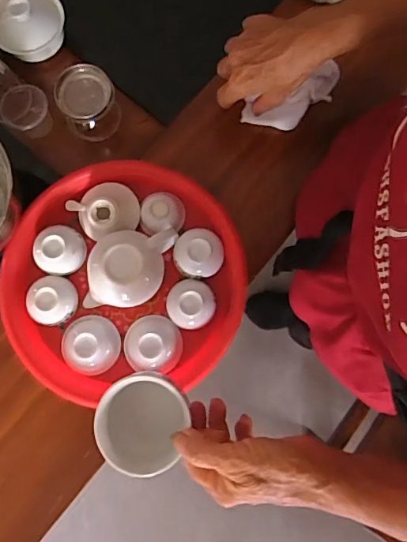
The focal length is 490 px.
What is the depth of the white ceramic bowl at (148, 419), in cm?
41.2
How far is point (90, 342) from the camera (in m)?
0.498
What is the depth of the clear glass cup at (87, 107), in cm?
54.3
